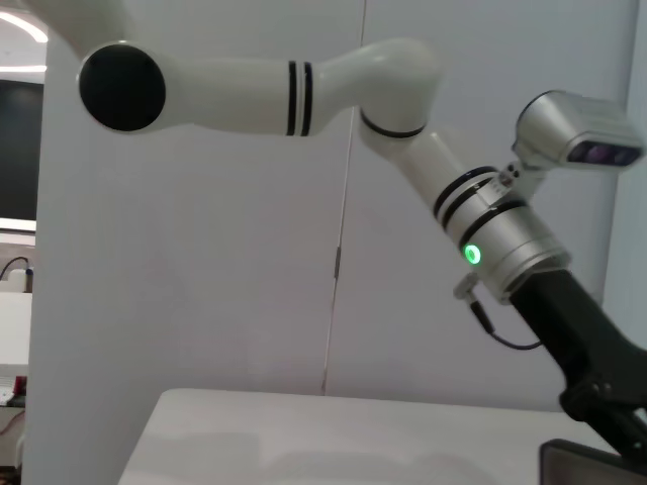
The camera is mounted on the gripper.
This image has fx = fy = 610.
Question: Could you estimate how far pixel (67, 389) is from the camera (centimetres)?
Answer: 78.8 cm.

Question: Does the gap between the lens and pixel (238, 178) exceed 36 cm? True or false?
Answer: true

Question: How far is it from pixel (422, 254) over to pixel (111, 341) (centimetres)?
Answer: roughly 41.8 cm

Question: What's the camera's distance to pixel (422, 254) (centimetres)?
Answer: That's 81.7 cm.

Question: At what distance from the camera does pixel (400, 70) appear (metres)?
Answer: Around 0.452 m.

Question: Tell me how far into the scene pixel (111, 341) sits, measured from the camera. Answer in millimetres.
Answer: I'd estimate 787 mm.

